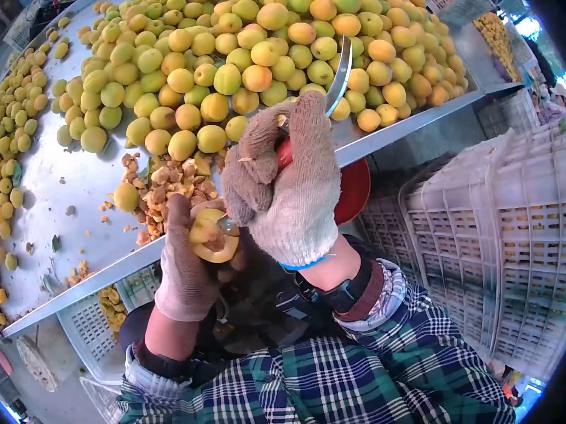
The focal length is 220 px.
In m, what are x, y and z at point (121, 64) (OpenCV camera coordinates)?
(-0.263, -0.249, 0.223)

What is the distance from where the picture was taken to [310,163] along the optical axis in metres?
0.13

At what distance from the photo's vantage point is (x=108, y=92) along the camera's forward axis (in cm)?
22.9

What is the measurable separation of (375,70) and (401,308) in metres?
0.35

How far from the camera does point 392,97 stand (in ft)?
1.02

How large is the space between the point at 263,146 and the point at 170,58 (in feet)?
0.89

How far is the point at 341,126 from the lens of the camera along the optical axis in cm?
36.0

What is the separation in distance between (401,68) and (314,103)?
0.30m

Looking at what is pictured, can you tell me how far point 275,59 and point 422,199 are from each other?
0.43 metres

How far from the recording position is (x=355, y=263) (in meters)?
0.18

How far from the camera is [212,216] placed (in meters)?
0.21

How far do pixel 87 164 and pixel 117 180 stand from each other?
0.09 m

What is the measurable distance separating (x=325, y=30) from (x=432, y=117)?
0.27 metres

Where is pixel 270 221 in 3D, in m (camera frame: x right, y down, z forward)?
(-0.009, 0.007, 0.162)

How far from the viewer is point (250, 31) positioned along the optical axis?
239 millimetres

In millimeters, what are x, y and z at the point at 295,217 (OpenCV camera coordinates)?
(8, 4, 146)

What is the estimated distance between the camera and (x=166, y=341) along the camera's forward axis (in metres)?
0.18

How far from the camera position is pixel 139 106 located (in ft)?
0.87
